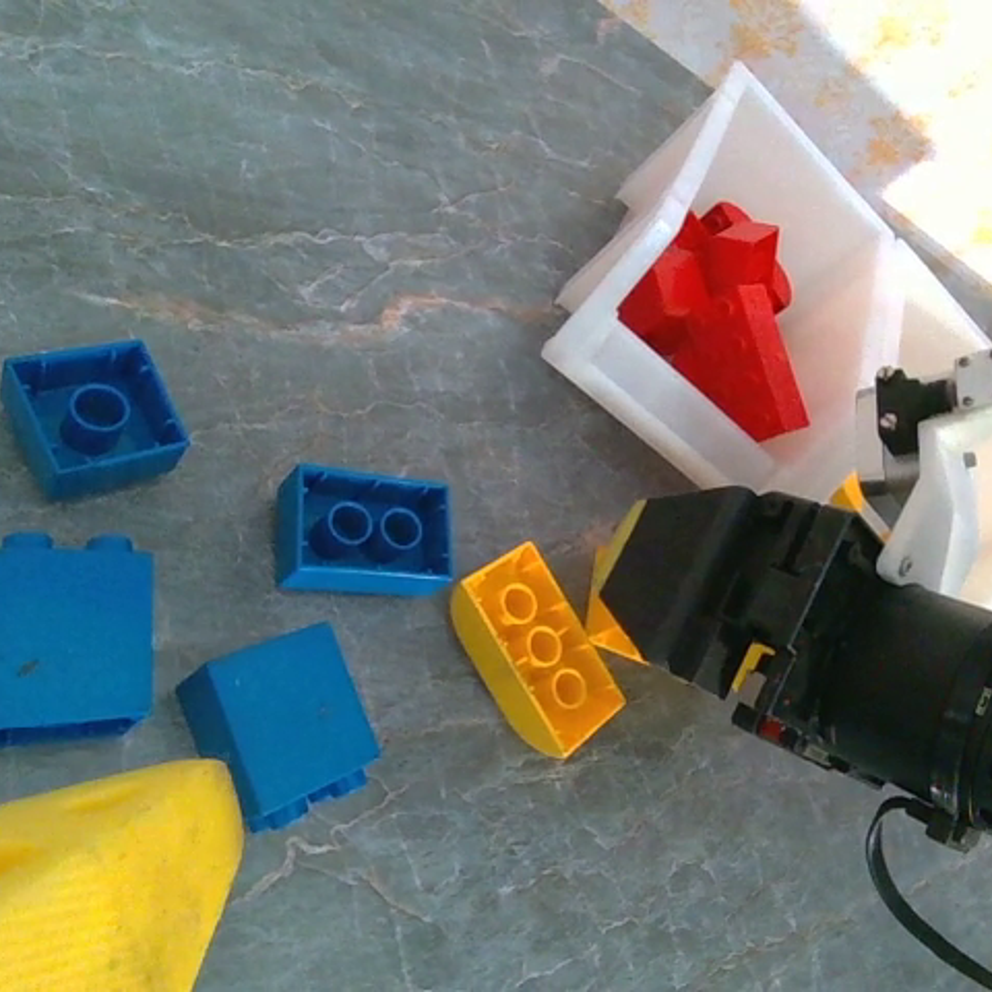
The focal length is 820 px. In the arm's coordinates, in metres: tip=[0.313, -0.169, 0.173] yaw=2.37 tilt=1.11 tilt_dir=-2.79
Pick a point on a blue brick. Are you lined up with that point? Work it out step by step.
Blue brick: pixel (89, 412)
Going straight down, the gripper lands at: (217, 869)
Error right in the image ≈ -0.059 m
Error up in the image ≈ 0.105 m
Image right, in the arm's axes = (cos(yaw), sin(yaw)) = (cos(2.37), sin(2.37)) = (-0.717, 0.697)
Image up, in the arm's axes = (-sin(yaw), cos(yaw)) = (-0.697, -0.717)
Move = error right × image right + error up × image up = -0.059 × (-0.717, 0.697) + 0.105 × (-0.697, -0.717) = (-0.031, -0.116) m
New position = tip + move = (0.313, -0.169) + (-0.031, -0.116) = (0.282, -0.285) m
Length of the move = √((-0.031)² + (-0.116)²) = 0.120 m
Lined up (within 0.02 m)? 0.120 ≥ 0.02, so no
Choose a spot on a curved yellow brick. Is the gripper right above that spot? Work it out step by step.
Curved yellow brick: pixel (521, 635)
Going straight down, the gripper lands at: (217, 869)
Error right in the image ≈ 0.072 m
Error up in the image ≈ 0.072 m
Image right, in the arm's axes = (cos(yaw), sin(yaw)) = (cos(2.37), sin(2.37)) = (-0.717, 0.697)
Image up, in the arm's axes = (-sin(yaw), cos(yaw)) = (-0.697, -0.717)
Move = error right × image right + error up × image up = 0.072 × (-0.717, 0.697) + 0.072 × (-0.697, -0.717) = (-0.102, -0.001) m
New position = tip + move = (0.313, -0.169) + (-0.102, -0.001) = (0.211, -0.170) m
Length of the move = √((-0.102)² + (-0.001)²) = 0.102 m
Lined up (within 0.02 m)? 0.102 ≥ 0.02, so no
